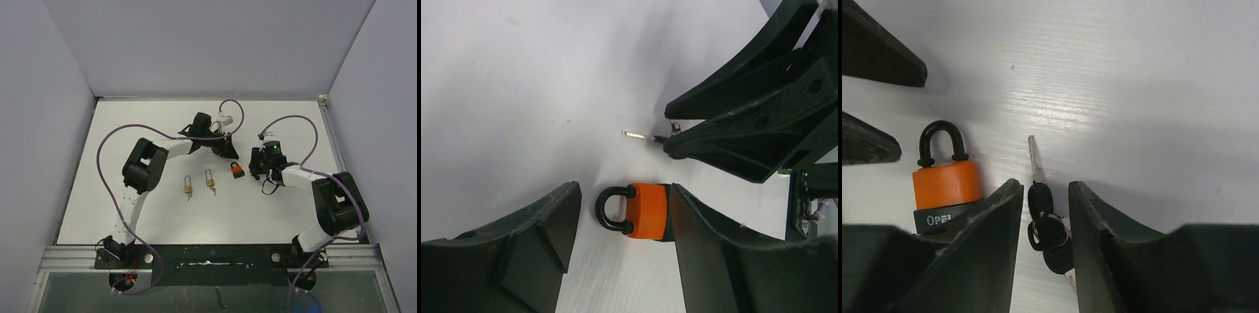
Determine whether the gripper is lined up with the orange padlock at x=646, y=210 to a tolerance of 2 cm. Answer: no
